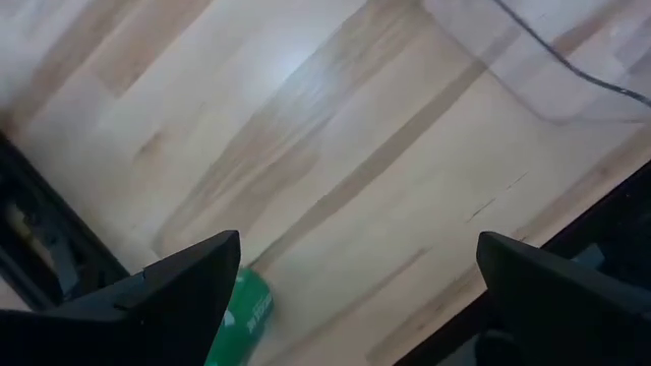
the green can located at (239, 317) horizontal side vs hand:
Left
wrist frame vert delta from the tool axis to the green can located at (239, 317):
Down by 11.1 cm
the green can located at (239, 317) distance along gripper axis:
9.0 cm
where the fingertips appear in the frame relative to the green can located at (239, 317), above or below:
Above
